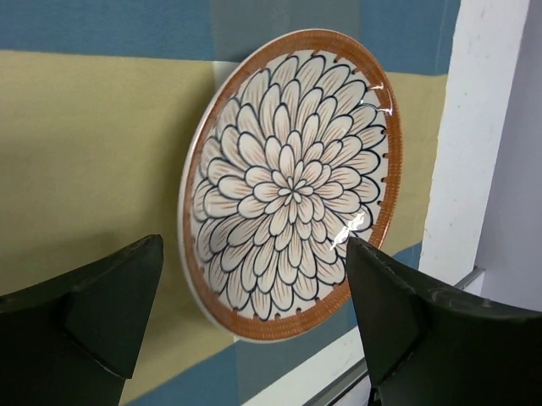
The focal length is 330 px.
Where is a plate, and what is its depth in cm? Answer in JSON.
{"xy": [292, 165], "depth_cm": 23.8}
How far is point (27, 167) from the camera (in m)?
0.143
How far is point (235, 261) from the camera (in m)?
0.224
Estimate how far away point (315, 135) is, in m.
0.246
